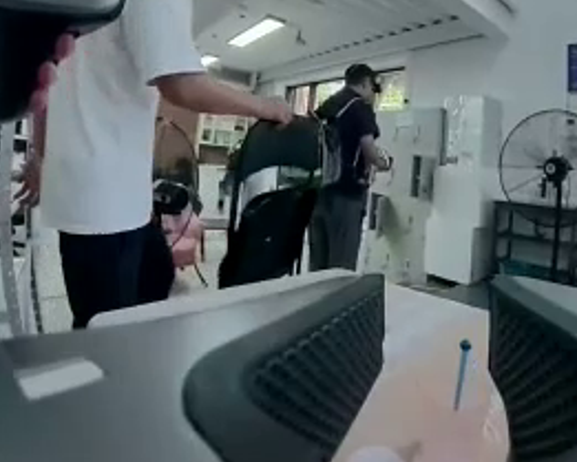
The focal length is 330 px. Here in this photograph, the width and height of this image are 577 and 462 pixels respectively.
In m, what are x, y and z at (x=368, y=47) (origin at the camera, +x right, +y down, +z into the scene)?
(0.910, -2.387, 3.868)

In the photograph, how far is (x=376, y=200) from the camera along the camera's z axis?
11.178ft

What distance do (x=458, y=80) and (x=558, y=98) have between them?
1131 millimetres

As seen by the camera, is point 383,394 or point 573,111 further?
point 573,111

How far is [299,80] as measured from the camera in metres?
5.490

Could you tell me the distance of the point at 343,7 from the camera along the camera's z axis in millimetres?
2939

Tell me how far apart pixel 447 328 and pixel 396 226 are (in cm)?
271.0

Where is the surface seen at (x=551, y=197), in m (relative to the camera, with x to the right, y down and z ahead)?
(2.064, -0.134, 2.122)

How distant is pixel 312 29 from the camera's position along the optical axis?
377.5 cm

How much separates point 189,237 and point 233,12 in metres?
2.309

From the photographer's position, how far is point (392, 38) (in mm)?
3470

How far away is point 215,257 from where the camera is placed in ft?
13.733

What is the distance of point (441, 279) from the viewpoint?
2935 mm

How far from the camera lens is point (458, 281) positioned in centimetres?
266.5

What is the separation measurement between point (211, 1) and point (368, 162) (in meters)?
2.965

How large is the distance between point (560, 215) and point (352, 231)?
4.532ft

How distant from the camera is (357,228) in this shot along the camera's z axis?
2.023 m

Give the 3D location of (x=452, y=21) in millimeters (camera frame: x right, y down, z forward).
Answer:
(1591, -2181, 2692)

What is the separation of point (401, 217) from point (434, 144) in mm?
801
